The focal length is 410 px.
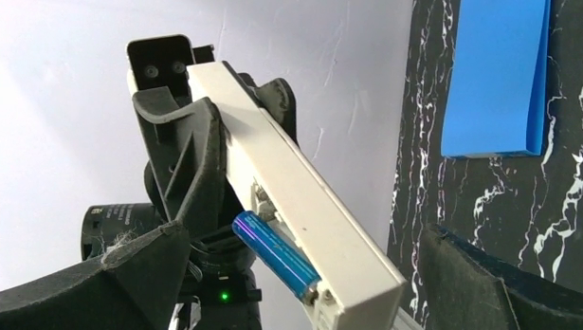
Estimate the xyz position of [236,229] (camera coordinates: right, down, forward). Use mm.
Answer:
(-20, 23, 150)

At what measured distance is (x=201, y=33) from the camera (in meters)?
0.68

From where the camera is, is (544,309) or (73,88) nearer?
(544,309)

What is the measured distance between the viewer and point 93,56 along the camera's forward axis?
652mm

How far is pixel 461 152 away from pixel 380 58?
0.29 metres

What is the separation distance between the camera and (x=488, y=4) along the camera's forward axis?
0.50 m

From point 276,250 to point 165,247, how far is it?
1.37 inches

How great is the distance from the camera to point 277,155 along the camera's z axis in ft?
0.50

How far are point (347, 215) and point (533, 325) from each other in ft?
0.22

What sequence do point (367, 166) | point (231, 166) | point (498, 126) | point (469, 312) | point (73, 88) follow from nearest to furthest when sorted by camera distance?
point (469, 312)
point (231, 166)
point (498, 126)
point (73, 88)
point (367, 166)

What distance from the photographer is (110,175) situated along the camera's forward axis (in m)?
0.67

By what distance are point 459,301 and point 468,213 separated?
456 mm

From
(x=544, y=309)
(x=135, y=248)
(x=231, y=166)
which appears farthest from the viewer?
(x=231, y=166)

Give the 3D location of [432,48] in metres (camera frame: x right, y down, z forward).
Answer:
(0.224, -0.183, 0.641)

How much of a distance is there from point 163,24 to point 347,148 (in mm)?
363

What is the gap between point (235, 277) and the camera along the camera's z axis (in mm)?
321

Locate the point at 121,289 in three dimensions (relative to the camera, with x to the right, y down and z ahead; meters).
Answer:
(-0.041, 0.030, 0.101)

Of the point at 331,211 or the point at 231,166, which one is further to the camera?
the point at 231,166

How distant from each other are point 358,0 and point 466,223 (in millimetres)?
428

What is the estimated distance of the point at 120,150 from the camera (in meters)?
0.67

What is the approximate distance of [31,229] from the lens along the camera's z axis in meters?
0.66

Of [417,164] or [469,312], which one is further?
[417,164]

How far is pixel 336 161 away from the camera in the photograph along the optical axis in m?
0.74
